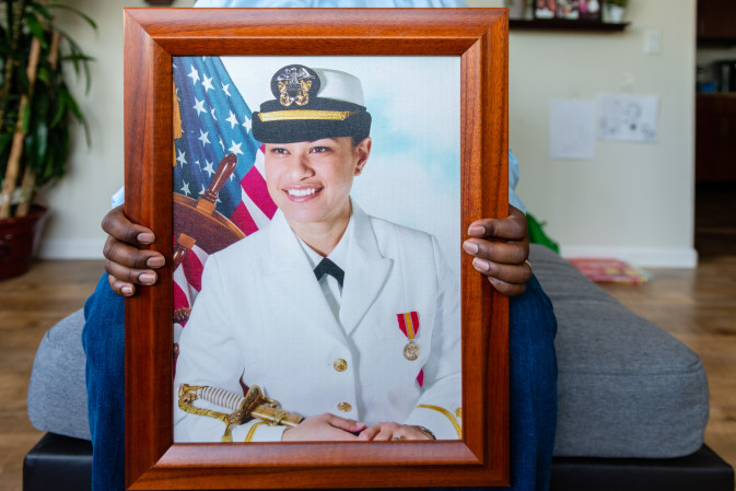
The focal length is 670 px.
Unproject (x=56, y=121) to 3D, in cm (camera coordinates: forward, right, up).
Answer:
(332, -155, 61)

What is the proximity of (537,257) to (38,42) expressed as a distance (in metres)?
2.76

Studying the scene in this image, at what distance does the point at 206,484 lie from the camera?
30.9 inches

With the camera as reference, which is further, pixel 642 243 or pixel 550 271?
pixel 642 243

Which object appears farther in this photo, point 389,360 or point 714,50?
point 714,50

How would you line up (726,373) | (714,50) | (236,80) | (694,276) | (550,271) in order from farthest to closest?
(714,50) > (694,276) > (726,373) > (550,271) > (236,80)

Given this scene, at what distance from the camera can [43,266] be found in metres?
3.63

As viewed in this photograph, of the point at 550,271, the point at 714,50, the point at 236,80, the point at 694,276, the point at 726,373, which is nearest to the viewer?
the point at 236,80

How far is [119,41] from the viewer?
371 centimetres

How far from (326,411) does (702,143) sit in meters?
7.20

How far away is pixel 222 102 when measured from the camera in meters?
0.76

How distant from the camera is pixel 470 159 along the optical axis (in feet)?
2.53

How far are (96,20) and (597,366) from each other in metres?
3.57

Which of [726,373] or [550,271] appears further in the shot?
[726,373]

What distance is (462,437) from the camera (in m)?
0.79

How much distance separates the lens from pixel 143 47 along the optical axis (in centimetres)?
74

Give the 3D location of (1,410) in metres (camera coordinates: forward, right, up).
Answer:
(1.80, -0.99, -0.45)

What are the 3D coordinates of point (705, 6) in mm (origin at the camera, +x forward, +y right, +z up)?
(6767, 3355, 2379)

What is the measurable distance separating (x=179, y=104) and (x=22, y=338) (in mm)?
1990

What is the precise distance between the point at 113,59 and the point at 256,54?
10.9 ft

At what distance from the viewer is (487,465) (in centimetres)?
80

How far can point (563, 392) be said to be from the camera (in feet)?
3.35

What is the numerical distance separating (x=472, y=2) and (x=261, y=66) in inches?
126
